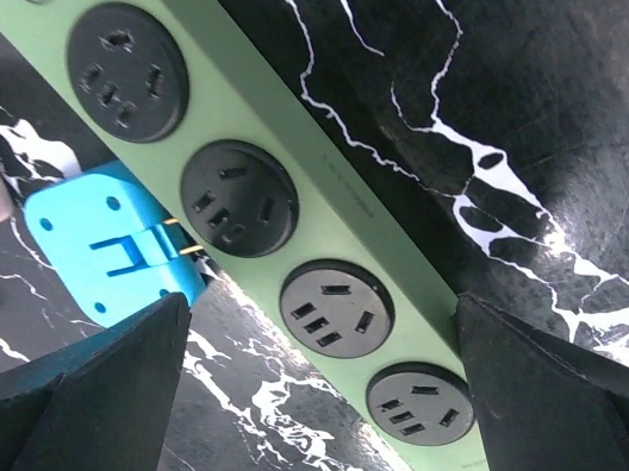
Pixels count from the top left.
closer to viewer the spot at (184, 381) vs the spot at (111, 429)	spot at (111, 429)
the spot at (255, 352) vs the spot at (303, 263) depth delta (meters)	0.065
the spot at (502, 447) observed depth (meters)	0.107
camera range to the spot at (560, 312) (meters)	0.156
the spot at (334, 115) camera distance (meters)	0.146
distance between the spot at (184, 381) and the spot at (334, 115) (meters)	0.153
